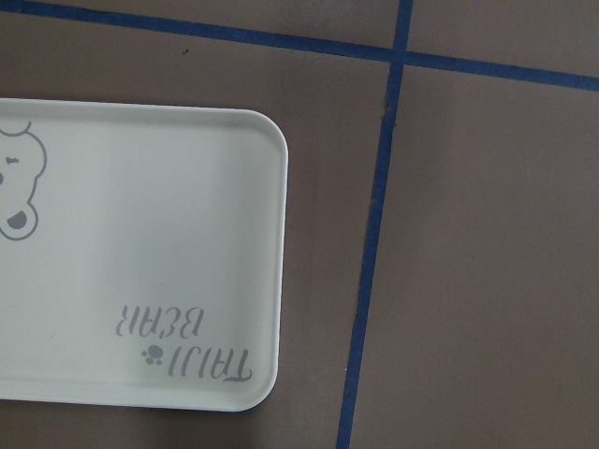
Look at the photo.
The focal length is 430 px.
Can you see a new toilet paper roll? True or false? False.
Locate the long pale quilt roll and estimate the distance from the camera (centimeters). This image doesn't seem to have a long pale quilt roll in it.
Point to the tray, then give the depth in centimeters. (141, 234), 33.0 cm
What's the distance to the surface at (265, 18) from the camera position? Looks like 32.8 cm.
